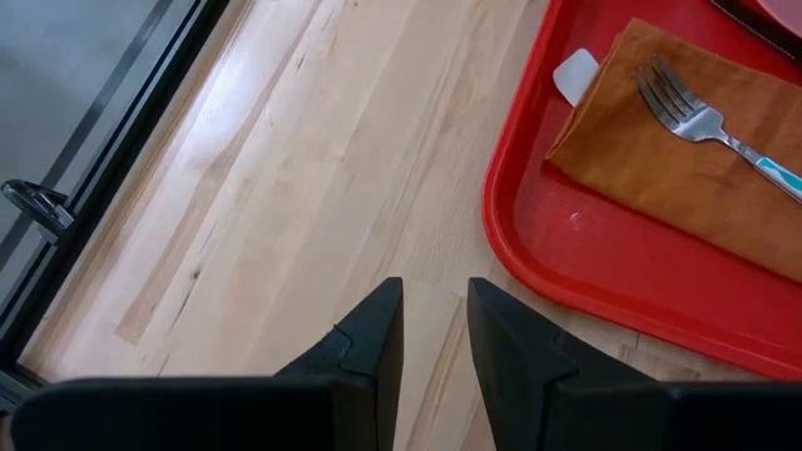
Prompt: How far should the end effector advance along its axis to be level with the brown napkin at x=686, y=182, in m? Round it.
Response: 0.15 m

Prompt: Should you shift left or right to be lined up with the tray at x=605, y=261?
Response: right

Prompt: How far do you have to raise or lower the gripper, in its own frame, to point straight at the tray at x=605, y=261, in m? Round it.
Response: down 0.05 m

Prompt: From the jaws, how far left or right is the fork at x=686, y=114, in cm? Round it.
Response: right 17 cm

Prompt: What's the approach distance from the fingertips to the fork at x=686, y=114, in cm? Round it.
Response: 18 cm

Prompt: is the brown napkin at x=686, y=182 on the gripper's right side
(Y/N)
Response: Y

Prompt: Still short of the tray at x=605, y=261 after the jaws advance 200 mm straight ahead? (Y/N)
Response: N

